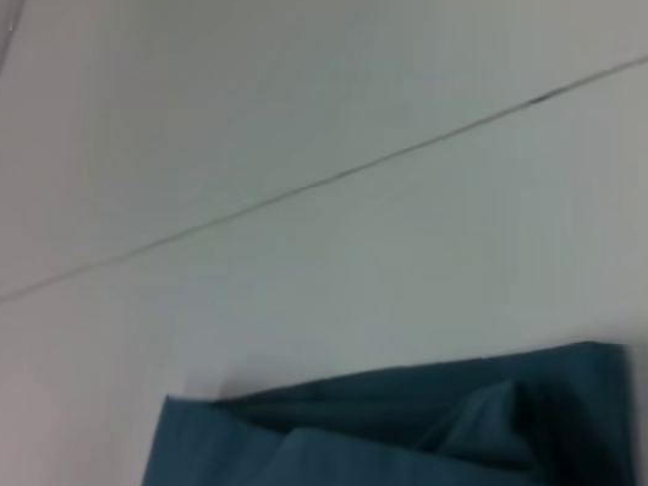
Q1. How long would a straight line from the point at (571,54) to the point at (139,383) be, in centimeters? Leave out the unit.
A1. 31.9

Q2. Quick check: how far is the point at (113,391) from the point at (622,96), in centimeters? Leave out the unit.
A2. 35.7

Q3. Guess how far the point at (7,92) is from the lens. Give it in centimeters. Leave out the unit.
A3. 93.0

Q4. Compare the point at (139,383) with the point at (622,96): which one is closer to the camera?
A4. point at (622,96)

Q5. How far is the point at (113,391) beyond the point at (571,54) as seen from the camera, in centimeters? Leave out the unit.
A5. 14.4

